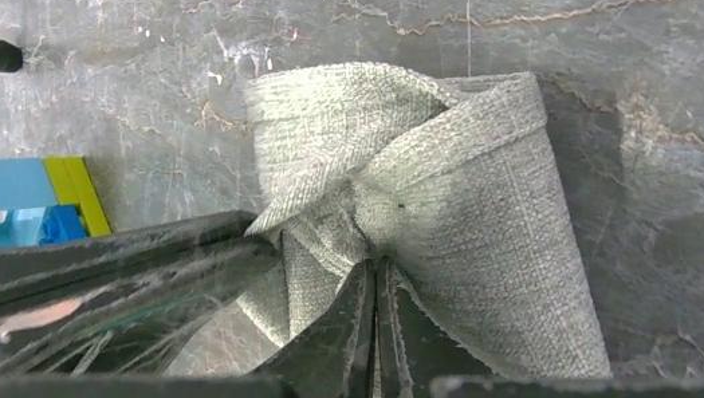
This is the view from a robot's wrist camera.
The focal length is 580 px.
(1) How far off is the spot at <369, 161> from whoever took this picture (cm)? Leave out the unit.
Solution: 12
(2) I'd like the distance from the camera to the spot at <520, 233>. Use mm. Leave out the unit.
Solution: 115
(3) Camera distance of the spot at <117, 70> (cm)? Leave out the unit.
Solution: 28
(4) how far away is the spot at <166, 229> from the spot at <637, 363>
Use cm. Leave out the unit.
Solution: 10
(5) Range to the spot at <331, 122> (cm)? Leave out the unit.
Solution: 13
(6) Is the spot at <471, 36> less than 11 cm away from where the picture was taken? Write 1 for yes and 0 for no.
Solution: 0
